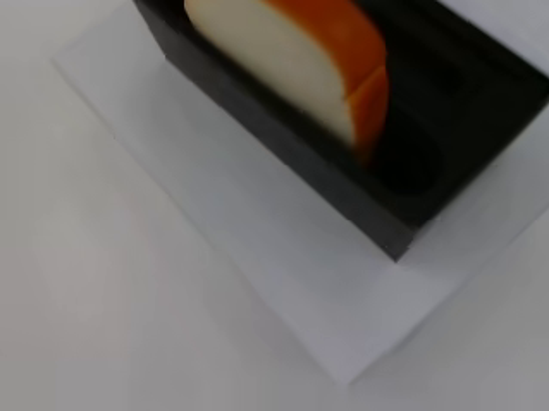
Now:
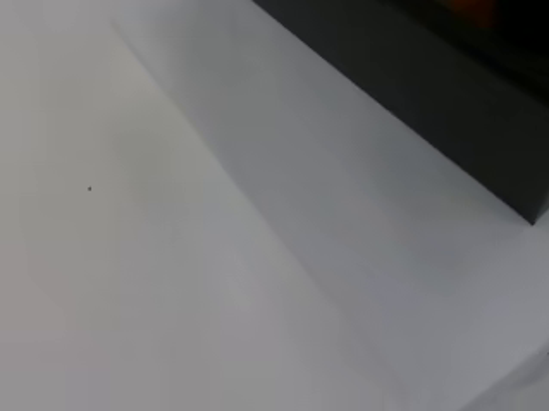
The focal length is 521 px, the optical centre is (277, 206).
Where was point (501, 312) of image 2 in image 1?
[376, 311]
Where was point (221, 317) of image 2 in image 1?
[169, 327]
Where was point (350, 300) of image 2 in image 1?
[271, 308]
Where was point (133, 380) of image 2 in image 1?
[97, 383]
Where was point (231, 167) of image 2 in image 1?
[170, 203]
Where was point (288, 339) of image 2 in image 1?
[225, 341]
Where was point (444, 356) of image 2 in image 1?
[339, 345]
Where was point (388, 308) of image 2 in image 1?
[299, 313]
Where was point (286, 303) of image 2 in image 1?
[222, 313]
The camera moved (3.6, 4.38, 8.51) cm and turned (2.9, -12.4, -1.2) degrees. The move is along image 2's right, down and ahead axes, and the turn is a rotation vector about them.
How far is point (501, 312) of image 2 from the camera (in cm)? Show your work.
Same point in image 1: (376, 311)
Lens distortion: small
Corrected for the turn = (376, 311) rotated by (-2.9, 12.4, 1.2) degrees = (499, 351)
Shift in y = 351 - 312 = 39 px
Pixels from centre = 351 - 206 = 145 px
Depth = (focal length * move down - pixels from centre * move ahead) / shift = (521 * 4.38 - 145 * 8.51) / 39 = (2281.98 - 1233.95) / 39 = 1048.03 / 39 = 26.9 cm
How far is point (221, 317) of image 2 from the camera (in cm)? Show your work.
Same point in image 1: (169, 327)
Lens distortion: small
Corrected for the turn = (169, 327) rotated by (-2.9, 12.4, 1.2) degrees = (280, 351)
Shift in x = 280 - 221 = 59 px
Pixels from centre = 280 - 277 = 3 px
Depth = (focal length * move right - pixels from centre * move ahead) / shift = (521 * 3.6 - 3 * 8.51) / 59 = (1875.6 - 25.53) / 59 = 1850.07 / 59 = 31.4 cm
